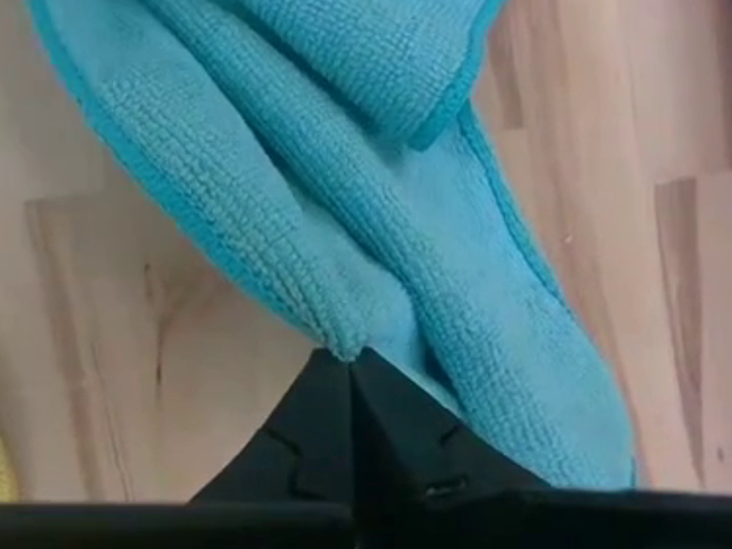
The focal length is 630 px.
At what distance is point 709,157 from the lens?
23.9 centimetres

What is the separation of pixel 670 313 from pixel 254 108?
169 mm

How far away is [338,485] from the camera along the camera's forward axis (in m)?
0.063

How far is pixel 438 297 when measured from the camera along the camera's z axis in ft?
0.444

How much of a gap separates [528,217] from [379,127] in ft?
0.265

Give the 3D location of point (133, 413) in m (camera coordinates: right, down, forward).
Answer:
(-0.062, 0.037, 0.161)

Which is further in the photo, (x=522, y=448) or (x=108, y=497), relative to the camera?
(x=108, y=497)

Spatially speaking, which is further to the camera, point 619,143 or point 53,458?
point 619,143

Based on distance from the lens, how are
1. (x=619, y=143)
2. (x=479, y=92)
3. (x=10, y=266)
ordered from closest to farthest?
(x=10, y=266) < (x=479, y=92) < (x=619, y=143)

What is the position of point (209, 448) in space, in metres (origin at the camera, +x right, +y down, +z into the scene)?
(-0.043, 0.048, 0.169)

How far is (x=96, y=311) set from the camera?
0.157 meters

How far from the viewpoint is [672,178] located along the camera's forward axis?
0.764 ft

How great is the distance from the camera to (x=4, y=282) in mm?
148

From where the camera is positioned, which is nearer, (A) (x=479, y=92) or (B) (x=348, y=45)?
(B) (x=348, y=45)

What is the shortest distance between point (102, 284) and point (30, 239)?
21 mm

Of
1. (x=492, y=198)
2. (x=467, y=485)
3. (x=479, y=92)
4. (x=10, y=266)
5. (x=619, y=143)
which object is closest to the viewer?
(x=467, y=485)

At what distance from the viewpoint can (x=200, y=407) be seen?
0.551 feet

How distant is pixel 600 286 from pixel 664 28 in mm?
93

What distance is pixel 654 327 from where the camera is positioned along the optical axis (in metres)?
0.230

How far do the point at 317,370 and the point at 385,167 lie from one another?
0.204 feet

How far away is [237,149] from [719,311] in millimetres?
195

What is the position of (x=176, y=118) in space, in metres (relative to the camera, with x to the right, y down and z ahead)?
(-0.037, -0.030, 0.118)

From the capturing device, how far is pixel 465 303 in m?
0.139
